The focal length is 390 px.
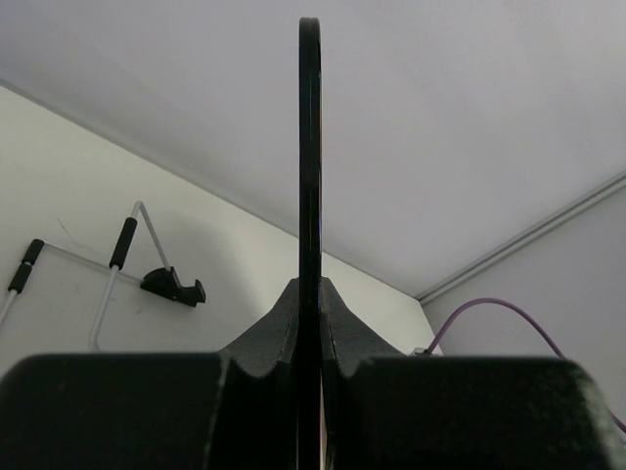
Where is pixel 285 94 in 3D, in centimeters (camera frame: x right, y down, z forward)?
(-4.5, -22.0, 57.5)

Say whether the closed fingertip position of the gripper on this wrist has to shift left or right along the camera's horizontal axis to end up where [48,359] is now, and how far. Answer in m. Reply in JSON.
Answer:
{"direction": "left", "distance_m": 0.022}

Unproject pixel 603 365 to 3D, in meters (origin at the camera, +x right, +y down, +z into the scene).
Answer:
(0.644, 0.278, 0.848)

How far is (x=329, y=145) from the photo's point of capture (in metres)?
0.667

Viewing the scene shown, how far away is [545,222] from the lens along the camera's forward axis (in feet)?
3.346

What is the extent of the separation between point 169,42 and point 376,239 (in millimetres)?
589

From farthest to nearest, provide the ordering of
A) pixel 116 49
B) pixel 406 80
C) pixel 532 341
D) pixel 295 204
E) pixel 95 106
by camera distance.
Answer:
pixel 532 341, pixel 295 204, pixel 406 80, pixel 95 106, pixel 116 49

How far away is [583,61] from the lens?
2.150 feet

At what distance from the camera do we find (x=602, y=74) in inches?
27.09

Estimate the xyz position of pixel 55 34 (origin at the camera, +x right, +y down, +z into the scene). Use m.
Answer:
(-0.307, -0.243, 0.448)

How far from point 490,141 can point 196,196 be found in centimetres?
56.7

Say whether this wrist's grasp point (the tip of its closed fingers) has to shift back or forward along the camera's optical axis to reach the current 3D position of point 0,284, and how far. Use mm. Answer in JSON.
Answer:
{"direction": "forward", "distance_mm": 175}

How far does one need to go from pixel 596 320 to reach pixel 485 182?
0.426 meters

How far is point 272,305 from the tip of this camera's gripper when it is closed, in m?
0.457

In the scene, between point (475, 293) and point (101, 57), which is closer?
point (101, 57)

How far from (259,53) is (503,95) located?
1.427 feet

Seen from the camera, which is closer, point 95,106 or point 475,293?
point 95,106

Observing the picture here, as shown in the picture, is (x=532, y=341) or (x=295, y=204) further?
(x=532, y=341)

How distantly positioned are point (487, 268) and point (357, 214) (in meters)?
0.508

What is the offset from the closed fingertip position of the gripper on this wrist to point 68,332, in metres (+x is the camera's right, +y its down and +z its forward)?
(-0.220, 0.065, 0.193)

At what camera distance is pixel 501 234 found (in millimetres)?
1024

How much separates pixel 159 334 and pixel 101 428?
41.8 cm

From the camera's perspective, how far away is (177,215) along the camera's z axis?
1.820 ft

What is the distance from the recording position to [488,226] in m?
0.980

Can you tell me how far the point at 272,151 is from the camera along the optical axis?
64.8 centimetres

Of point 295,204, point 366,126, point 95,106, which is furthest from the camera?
point 295,204

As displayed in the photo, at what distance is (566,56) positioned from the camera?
638 millimetres
